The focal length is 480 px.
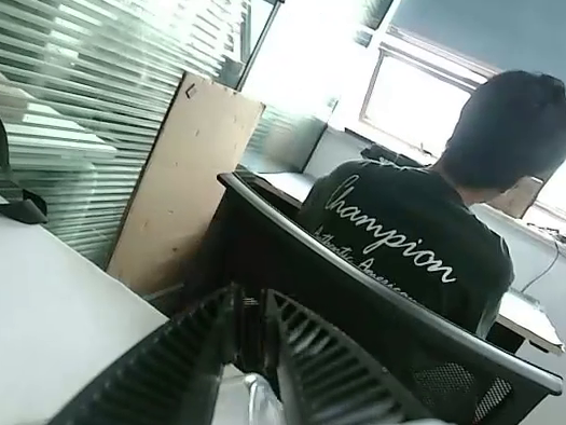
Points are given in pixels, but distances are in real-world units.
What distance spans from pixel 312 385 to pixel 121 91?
105.8 centimetres

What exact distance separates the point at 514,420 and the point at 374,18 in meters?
1.87

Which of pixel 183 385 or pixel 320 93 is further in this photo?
pixel 320 93

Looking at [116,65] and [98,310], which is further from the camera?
[116,65]

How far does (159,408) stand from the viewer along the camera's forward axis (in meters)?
0.09

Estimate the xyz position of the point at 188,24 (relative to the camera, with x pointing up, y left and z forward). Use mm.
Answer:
(431, 217, 1122)

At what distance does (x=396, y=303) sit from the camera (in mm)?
520

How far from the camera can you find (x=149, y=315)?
605mm

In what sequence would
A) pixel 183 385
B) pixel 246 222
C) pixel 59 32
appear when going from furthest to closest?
1. pixel 59 32
2. pixel 246 222
3. pixel 183 385

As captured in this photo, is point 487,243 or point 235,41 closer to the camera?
point 487,243

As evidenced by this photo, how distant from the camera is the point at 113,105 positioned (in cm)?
104.9

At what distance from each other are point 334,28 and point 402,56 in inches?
26.82

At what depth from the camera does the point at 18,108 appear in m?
0.88

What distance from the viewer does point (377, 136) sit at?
2541 millimetres

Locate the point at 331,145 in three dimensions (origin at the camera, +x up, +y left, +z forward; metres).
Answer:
(0.319, -0.229, 2.303)

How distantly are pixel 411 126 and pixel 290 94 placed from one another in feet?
3.17

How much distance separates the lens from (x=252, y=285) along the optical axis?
65.8cm

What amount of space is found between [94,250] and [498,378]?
101.2 centimetres

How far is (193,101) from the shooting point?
1221 millimetres

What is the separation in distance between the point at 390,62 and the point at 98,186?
1794 millimetres

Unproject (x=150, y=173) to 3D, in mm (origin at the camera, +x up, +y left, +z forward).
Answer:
(98, 332, 1216)

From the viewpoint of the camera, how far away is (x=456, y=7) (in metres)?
2.18

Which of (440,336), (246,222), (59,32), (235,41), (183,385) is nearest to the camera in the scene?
(183,385)
